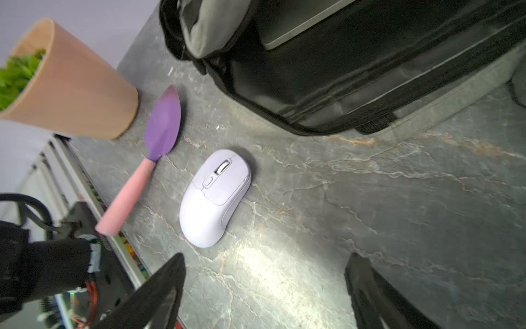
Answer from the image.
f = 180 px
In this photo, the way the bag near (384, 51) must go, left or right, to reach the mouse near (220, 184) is left.
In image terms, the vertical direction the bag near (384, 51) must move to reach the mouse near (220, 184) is down.
